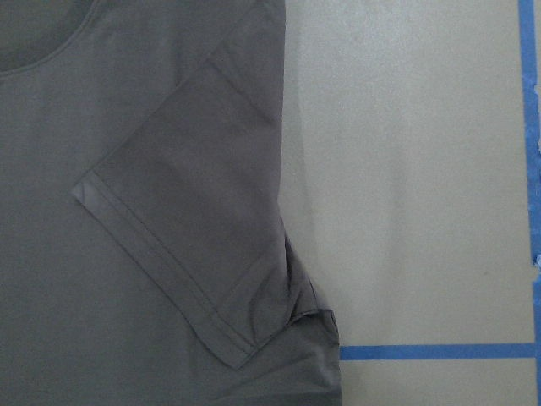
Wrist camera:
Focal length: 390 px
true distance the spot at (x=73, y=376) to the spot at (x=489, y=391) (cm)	29.0
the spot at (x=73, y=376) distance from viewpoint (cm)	28.3
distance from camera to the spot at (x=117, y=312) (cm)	28.1
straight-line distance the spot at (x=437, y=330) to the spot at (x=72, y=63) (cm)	32.3
